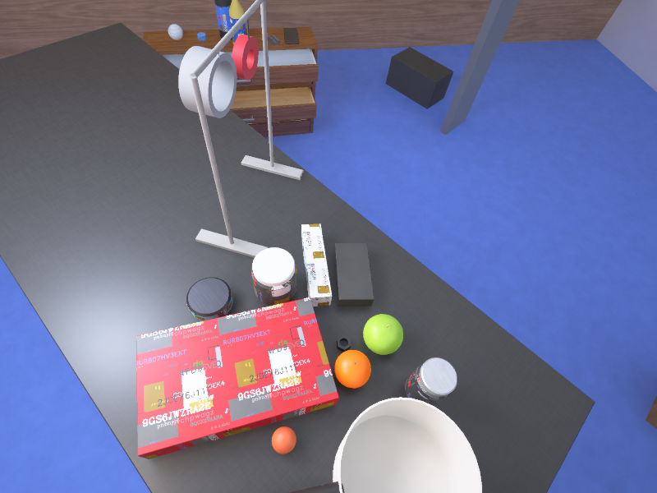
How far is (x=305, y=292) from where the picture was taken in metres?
0.792

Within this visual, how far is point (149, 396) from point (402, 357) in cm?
44.8

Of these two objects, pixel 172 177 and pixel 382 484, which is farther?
pixel 172 177

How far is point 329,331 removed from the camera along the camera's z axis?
74.8 cm

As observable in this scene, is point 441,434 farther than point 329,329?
No

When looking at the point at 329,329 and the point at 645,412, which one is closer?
the point at 329,329

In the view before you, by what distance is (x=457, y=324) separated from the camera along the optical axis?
0.778 meters

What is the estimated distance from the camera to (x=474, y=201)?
212.4cm

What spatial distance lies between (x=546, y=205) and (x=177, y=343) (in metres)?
2.164

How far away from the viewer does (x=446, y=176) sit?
2221mm

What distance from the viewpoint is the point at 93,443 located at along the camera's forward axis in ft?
4.346

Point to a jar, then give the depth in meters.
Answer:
(274, 276), 0.699 meters

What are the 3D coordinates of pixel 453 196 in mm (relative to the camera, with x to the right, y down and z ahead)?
(708, -281, 2133)

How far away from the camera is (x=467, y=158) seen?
2.326 meters

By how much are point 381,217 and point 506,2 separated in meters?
1.191

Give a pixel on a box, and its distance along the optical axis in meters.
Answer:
(315, 265), 0.780 meters

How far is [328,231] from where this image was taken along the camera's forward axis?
2.908ft

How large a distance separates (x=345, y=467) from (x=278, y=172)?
0.671 metres

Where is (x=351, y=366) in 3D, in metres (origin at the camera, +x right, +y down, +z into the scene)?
(0.040, 0.207, 0.653)
